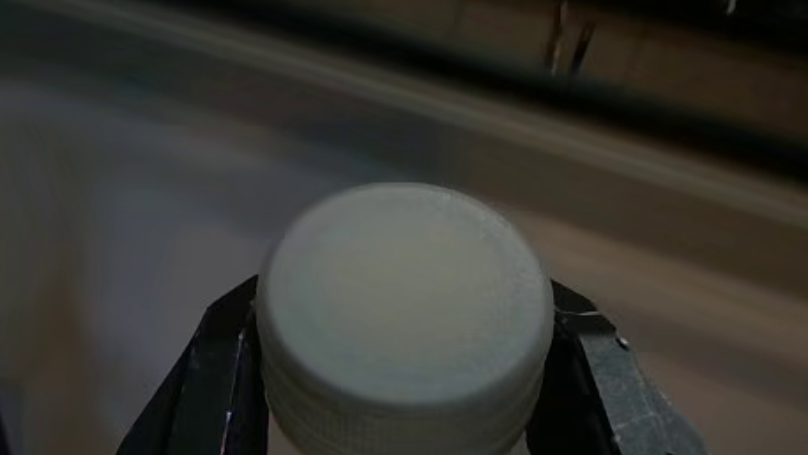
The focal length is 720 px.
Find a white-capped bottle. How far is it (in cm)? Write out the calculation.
Pixel: (404, 344)
Edges: (270, 409), (530, 410)
Size in the image = √((530 − 270)² + (410 − 409)²) = 260 px
True size ≈ 3.0 cm
Distance from the camera = focal length × true size ÷ size in the image = 720 × 3.0 ÷ 260 = 8.3 cm
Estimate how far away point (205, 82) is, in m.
0.177
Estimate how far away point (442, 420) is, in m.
0.077
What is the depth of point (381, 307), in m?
0.085
